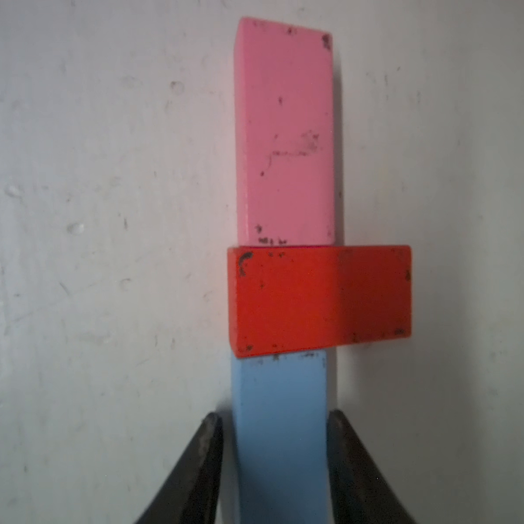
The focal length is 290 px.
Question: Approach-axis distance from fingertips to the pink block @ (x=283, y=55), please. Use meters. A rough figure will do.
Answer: Around 0.04 m to go.

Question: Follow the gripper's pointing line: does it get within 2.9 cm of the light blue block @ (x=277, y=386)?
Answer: yes

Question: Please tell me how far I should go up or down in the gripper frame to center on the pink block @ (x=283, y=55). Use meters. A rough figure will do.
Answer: Move the gripper 0.10 m up.

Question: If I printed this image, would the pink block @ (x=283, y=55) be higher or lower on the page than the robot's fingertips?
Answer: In the image, the pink block @ (x=283, y=55) appears higher than the robot's fingertips.

